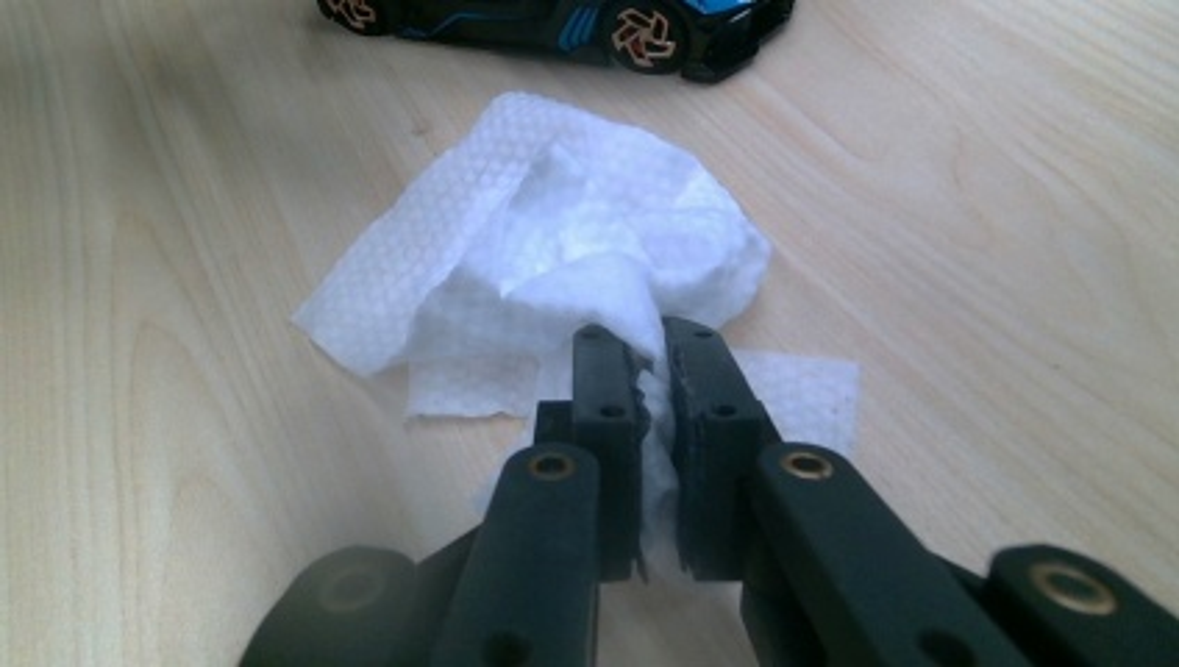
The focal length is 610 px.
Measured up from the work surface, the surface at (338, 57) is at 0.0 inches.
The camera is 4.3 inches above the work surface.
